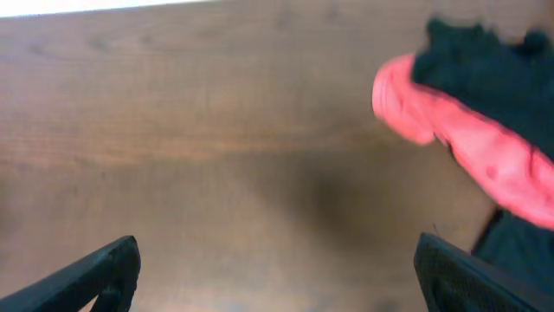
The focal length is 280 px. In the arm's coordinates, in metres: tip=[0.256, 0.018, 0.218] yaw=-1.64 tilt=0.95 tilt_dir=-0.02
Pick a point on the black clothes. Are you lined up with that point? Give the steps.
Black clothes: at (485, 60)
Spot straight below the gripper: (289, 296)
Error right in the image ≈ 0.267 m
Error up in the image ≈ 0.278 m
Image right, in the arm's axes = (cos(yaw), sin(yaw)) = (cos(-1.64), sin(-1.64)) = (-0.069, -0.998)
Image up, in the arm's axes = (-sin(yaw), cos(yaw)) = (0.998, -0.069)
Move = error right * image right + error up * image up = 0.267 * (-0.069, -0.998) + 0.278 * (0.998, -0.069) = (0.259, -0.286) m
New position = tip + move = (0.256, 0.018) + (0.259, -0.286) = (0.515, -0.268) m
Length of the move = sqrt(0.259^2 + (-0.286)^2) = 0.386 m
Lined up (within 0.02 m)? 0.386 >= 0.02, so no
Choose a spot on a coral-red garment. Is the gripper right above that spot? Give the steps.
Coral-red garment: at (458, 138)
Spot straight below the gripper: (289, 296)
Error right in the image ≈ 0.209 m
Error up in the image ≈ 0.170 m
Image right, in the arm's axes = (cos(yaw), sin(yaw)) = (cos(-1.64), sin(-1.64)) = (-0.069, -0.998)
Image up, in the arm's axes = (-sin(yaw), cos(yaw)) = (0.998, -0.069)
Move = error right * image right + error up * image up = 0.209 * (-0.069, -0.998) + 0.170 * (0.998, -0.069) = (0.155, -0.220) m
New position = tip + move = (0.256, 0.018) + (0.155, -0.220) = (0.411, -0.202) m
Length of the move = sqrt(0.155^2 + (-0.220)^2) = 0.269 m
Lined up (within 0.02 m)? 0.269 >= 0.02, so no
